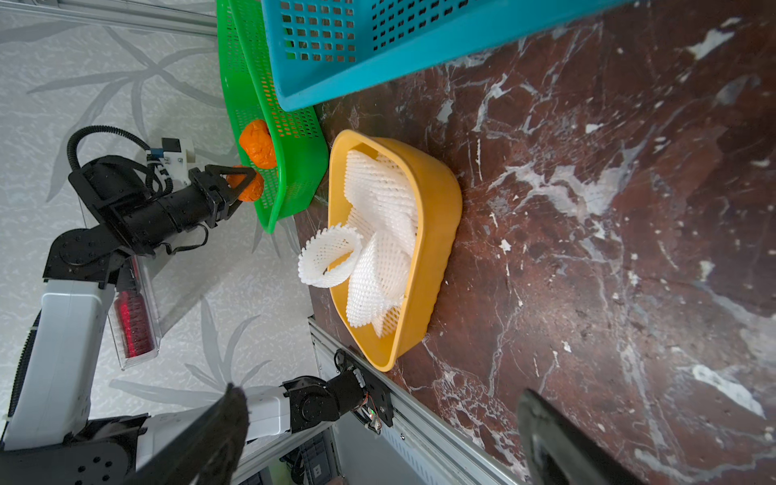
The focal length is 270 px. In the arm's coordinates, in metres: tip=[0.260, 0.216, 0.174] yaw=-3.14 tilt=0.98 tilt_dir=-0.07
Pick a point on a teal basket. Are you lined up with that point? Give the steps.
Teal basket: at (343, 46)
Spot straight below the gripper: (591, 268)
Offset right in the image ~ -0.271 m
Offset up in the image ~ 0.155 m
Image right, in the arm's axes = (cos(yaw), sin(yaw)) = (cos(-3.14), sin(-3.14)) = (-1.000, -0.002)
Image up, in the arm's axes = (-sin(yaw), cos(yaw)) = (0.002, -1.000)
Move = offset right * image right + offset up * image up = -0.271 * (-1.000, -0.002) + 0.155 * (0.002, -1.000) = (0.271, -0.154) m
Target = tip + move = (0.260, 0.216) + (0.271, -0.154) = (0.531, 0.062) m
Length of the move = sqrt(0.271**2 + (-0.154)**2) = 0.312 m
Lined up (within 0.02 m)? 0.312 >= 0.02, so no
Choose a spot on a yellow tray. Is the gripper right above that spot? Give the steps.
Yellow tray: at (432, 179)
Spot straight below the gripper: (591, 268)
Offset right in the image ~ -0.108 m
Offset up in the image ~ 0.043 m
Image right, in the arm's axes = (cos(yaw), sin(yaw)) = (cos(-3.14), sin(-3.14)) = (-1.000, -0.002)
Image up, in the arm's axes = (-sin(yaw), cos(yaw)) = (0.002, -1.000)
Move = offset right * image right + offset up * image up = -0.108 * (-1.000, -0.002) + 0.043 * (0.002, -1.000) = (0.108, -0.043) m
Target = tip + move = (0.260, 0.216) + (0.108, -0.043) = (0.368, 0.173) m
Length of the move = sqrt(0.108**2 + (-0.043)**2) = 0.116 m
Lined up (within 0.02 m)? 0.116 >= 0.02, so no
